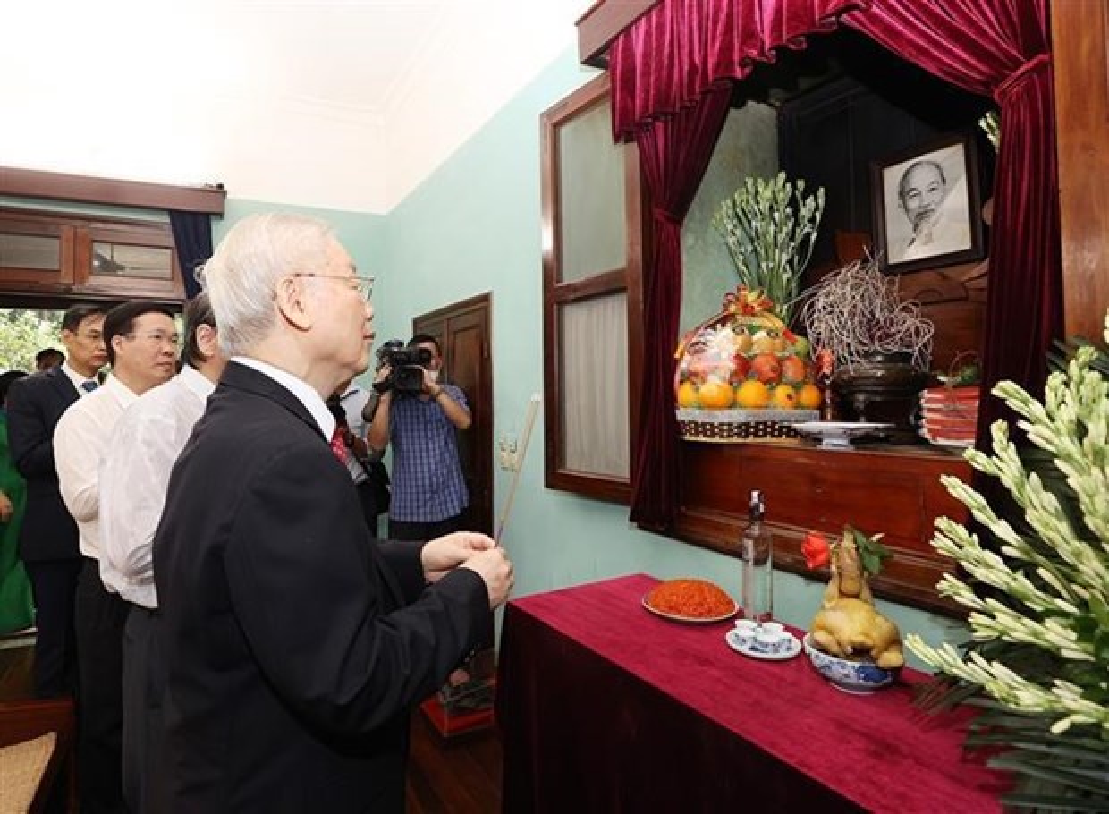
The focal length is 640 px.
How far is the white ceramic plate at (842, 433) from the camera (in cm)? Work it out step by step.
Opposite edges: (792, 428), (892, 428)
Real size ~ 24.1 cm
Size in the image = 892 - 792 = 100 px
Distance from the camera = focal length * real size / size in the image = 640 * 24.1 / 100 = 154.2 cm
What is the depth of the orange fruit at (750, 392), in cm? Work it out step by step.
Opposite edges: (735, 394), (770, 394)
Real size ~ 9.5 cm
Size in the image = 770 - 735 = 35 px
Distance from the camera = focal length * real size / size in the image = 640 * 9.5 / 35 = 173.7 cm
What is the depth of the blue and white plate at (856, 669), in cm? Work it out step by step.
Opposite edges: (802, 642), (894, 680)
Real size ~ 17.7 cm
Size in the image = sqrt((894 - 802)**2 + (680 - 642)**2) = 100 px
Distance from the camera = focal length * real size / size in the image = 640 * 17.7 / 100 = 113.3 cm
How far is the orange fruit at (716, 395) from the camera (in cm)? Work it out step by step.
Opposite edges: (698, 393), (734, 393)
Real size ~ 9.8 cm
Size in the image = 734 - 698 = 36 px
Distance from the camera = focal length * real size / size in the image = 640 * 9.8 / 36 = 174.2 cm
